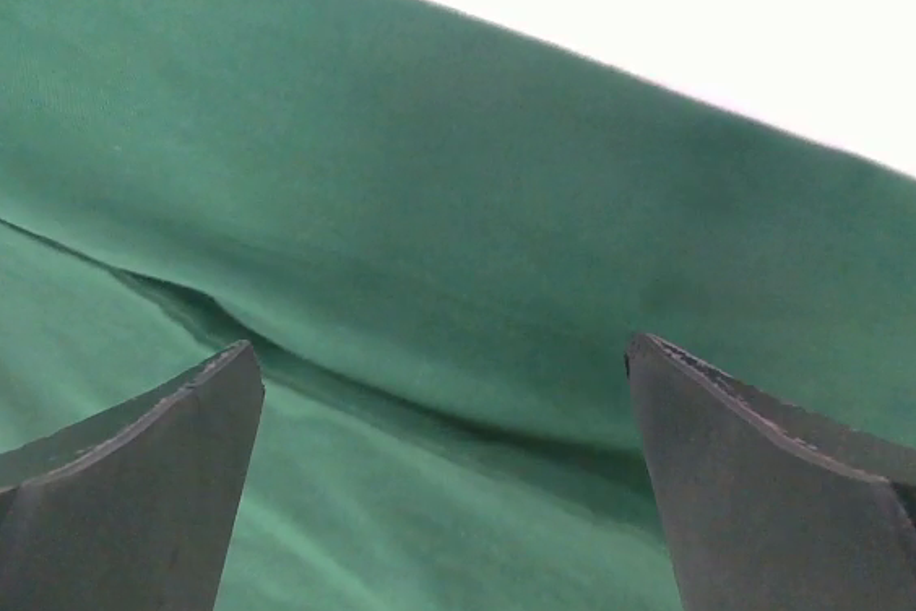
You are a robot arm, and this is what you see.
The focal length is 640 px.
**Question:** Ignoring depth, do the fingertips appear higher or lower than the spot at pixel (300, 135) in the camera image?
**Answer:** lower

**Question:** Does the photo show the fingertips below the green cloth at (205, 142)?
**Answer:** yes

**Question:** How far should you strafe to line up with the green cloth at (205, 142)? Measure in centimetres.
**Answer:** left: 7.6

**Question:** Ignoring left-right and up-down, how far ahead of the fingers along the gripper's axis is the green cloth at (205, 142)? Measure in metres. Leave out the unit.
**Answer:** 0.078

